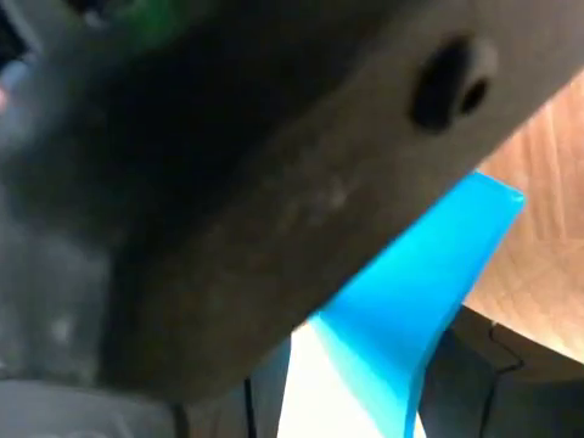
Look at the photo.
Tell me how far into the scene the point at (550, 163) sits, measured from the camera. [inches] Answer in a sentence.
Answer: Relative to the camera, the point at (550, 163) sits at a depth of 3.2 inches.
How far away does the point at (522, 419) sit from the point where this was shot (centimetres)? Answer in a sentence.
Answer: Relative to the camera, the point at (522, 419) sits at a depth of 5.1 centimetres.
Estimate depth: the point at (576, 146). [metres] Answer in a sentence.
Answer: In this image, the depth of the point at (576, 146) is roughly 0.078 metres.
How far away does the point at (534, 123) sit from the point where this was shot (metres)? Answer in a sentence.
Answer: Looking through the camera, the point at (534, 123) is about 0.082 metres away.
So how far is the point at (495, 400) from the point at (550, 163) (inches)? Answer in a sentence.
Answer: The actual distance between the point at (495, 400) and the point at (550, 163) is close to 2.1 inches.
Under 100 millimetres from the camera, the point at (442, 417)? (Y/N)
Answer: Y
